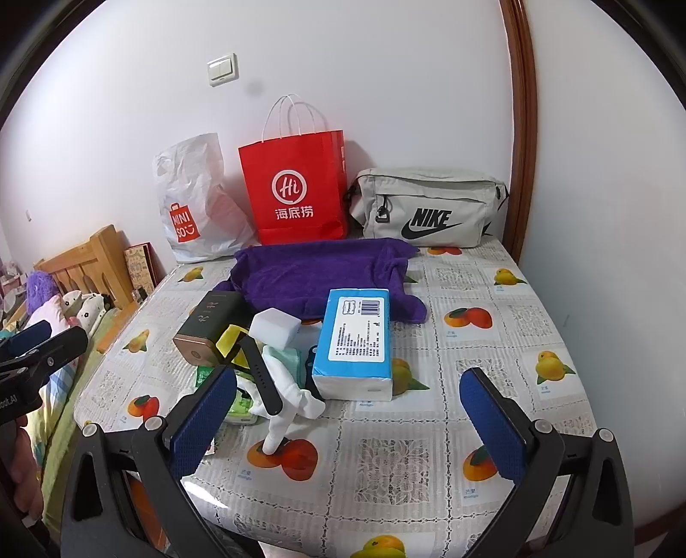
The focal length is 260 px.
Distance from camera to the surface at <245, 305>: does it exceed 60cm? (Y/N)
N

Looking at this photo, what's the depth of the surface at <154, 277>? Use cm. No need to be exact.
86cm

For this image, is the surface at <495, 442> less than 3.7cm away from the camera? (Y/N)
N

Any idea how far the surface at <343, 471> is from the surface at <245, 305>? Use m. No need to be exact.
0.30m

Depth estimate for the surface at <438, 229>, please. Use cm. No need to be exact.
57cm

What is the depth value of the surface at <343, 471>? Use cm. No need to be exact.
24cm

